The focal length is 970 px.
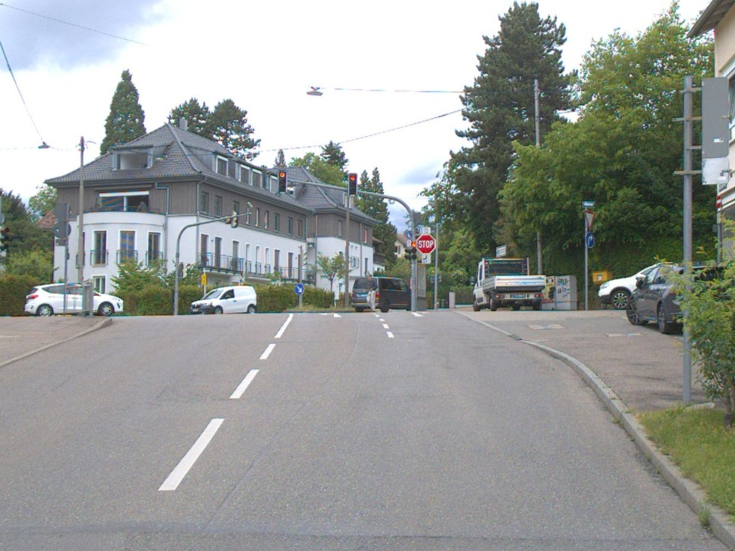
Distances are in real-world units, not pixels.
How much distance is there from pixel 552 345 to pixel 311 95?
16.5 m

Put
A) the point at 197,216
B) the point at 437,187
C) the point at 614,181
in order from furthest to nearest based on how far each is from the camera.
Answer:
1. the point at 197,216
2. the point at 437,187
3. the point at 614,181

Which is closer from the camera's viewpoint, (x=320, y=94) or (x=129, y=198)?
(x=320, y=94)

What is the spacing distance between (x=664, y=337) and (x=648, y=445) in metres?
11.9

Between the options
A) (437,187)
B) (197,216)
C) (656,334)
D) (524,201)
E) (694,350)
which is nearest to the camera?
(694,350)

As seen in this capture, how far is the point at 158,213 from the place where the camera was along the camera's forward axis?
72179 millimetres

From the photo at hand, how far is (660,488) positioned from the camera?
6736mm

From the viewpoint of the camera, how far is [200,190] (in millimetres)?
71470

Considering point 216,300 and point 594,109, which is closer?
point 594,109

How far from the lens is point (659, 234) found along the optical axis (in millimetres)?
37200

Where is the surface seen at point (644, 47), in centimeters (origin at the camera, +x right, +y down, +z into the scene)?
(1137, -894, 3917)

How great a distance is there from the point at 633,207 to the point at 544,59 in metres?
17.9

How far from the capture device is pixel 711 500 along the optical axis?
6.08 m

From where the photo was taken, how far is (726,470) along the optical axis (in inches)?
257

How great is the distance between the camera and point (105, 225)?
69.9 metres

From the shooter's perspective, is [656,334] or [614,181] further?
[614,181]

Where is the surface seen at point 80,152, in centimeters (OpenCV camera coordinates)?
(-1628, -667, 5548)

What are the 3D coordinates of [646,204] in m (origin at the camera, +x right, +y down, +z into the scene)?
(10.79, -2.64, 37.07)

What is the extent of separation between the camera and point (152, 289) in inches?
2370

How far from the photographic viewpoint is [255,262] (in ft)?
262

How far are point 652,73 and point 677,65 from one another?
1041mm

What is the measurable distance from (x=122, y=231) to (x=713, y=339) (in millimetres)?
65591

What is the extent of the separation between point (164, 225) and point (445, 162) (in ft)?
82.3
